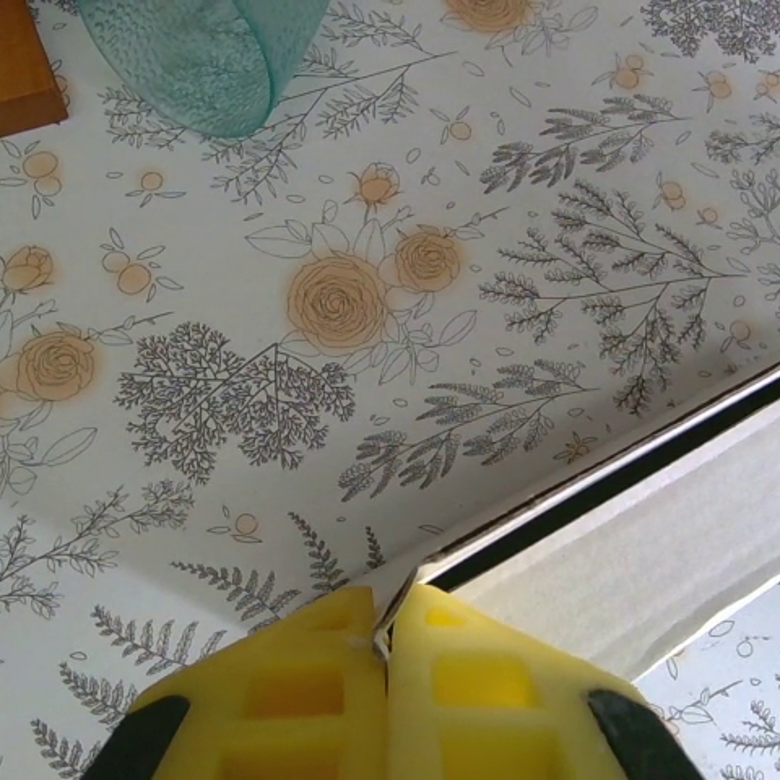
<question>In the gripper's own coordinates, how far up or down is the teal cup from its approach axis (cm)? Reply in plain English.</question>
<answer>8.0 cm up in the wrist view.</answer>
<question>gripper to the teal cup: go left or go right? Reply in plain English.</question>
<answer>Hmm, left.</answer>
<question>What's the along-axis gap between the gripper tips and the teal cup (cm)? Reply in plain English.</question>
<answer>23.1 cm along the approach axis.</answer>
